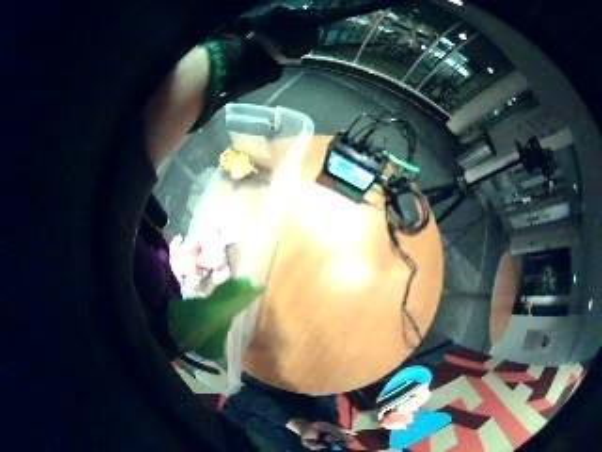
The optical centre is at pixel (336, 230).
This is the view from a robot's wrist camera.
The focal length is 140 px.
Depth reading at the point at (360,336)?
30.2 centimetres or so.

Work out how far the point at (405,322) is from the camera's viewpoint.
Approximately 33.3 centimetres.

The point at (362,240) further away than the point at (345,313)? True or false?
True

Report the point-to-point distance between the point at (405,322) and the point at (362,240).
approx 27.3 centimetres

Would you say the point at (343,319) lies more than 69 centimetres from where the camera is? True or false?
False

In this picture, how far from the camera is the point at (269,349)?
About 25.4 centimetres.

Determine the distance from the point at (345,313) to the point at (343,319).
The distance is about 1.5 centimetres.

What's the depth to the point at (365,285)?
It's about 33.8 centimetres away.

